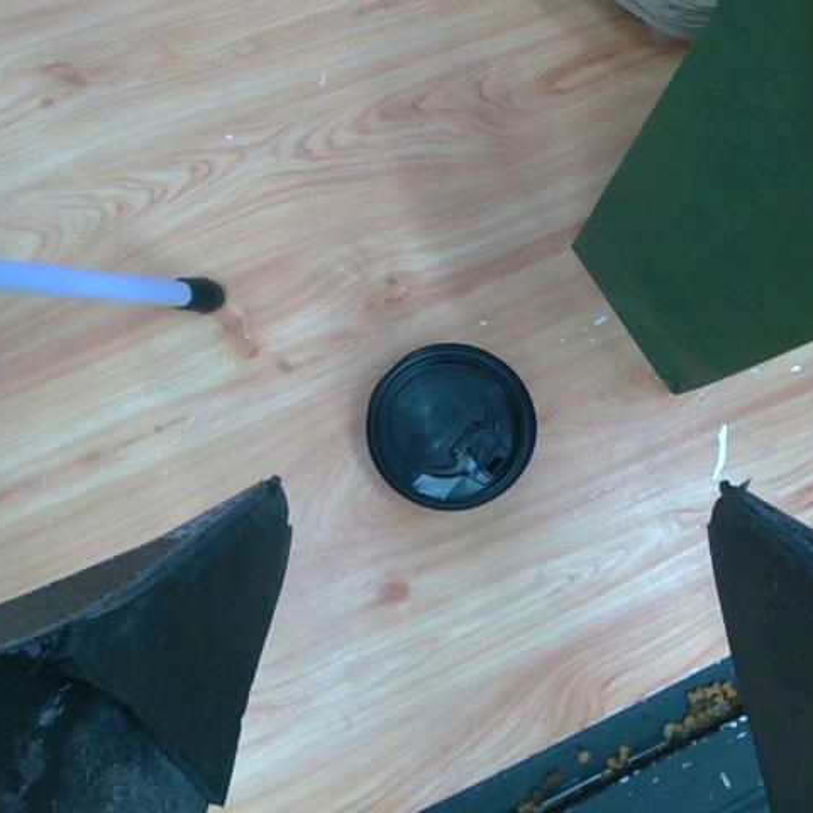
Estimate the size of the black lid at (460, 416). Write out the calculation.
Physical span ≈ 9.1 cm
Opposite edges: (392, 485), (509, 368)
Span in the image = √((509 - 392)² + (485 - 368)²) = 165 px
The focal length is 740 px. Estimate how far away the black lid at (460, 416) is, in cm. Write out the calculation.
Distance from the camera = focal length × physical span / span in the image = 740 × 9.1 / 165 = 40.8 cm
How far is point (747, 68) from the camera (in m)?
0.21
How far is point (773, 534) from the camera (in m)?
0.12
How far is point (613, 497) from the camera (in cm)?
42.9
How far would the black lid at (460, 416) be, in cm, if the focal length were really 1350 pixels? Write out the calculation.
Distance from the camera = focal length × physical span / span in the image = 1350 × 9.1 / 165 = 74.5 cm
